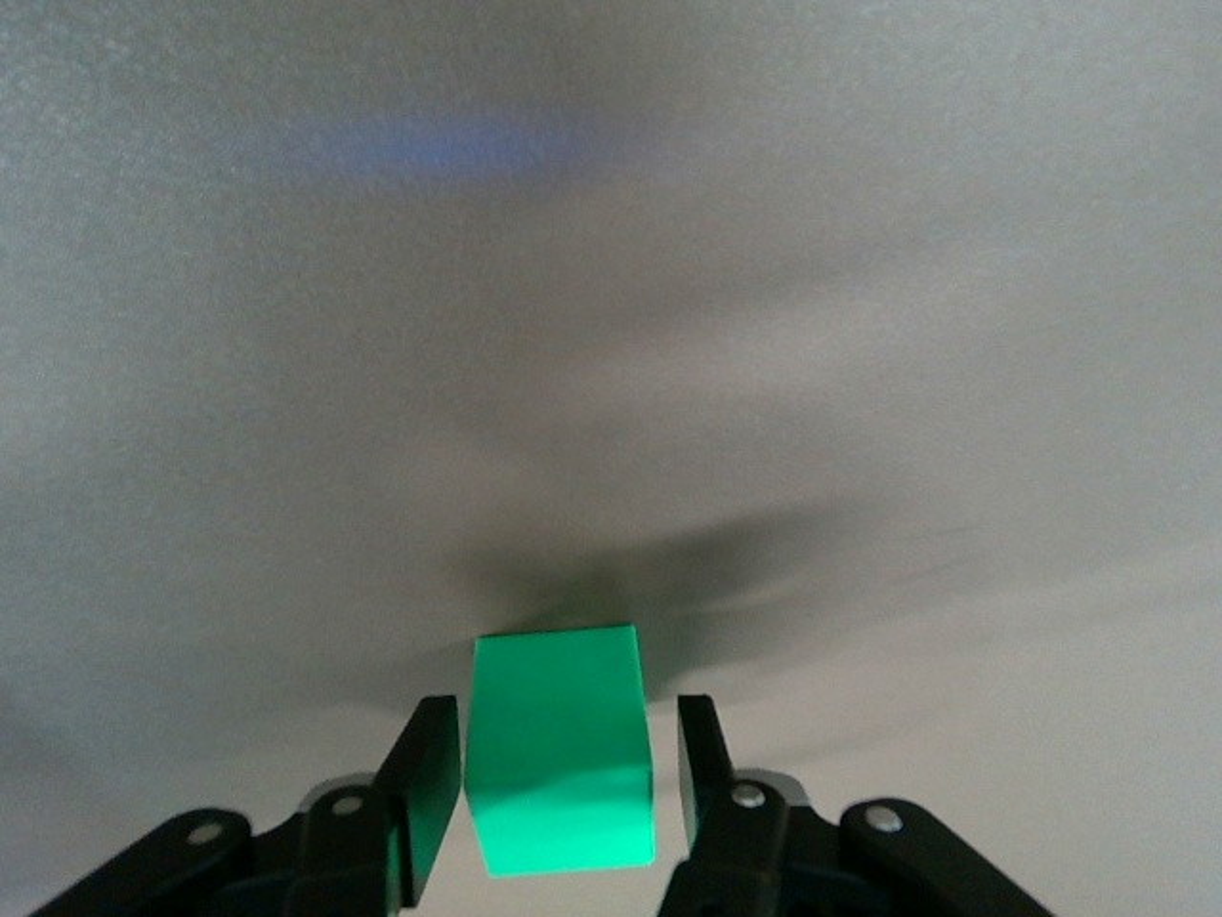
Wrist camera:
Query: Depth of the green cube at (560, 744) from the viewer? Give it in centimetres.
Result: 14.1 centimetres, roughly.
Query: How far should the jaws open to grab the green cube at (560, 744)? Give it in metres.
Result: It's about 0.035 metres across.
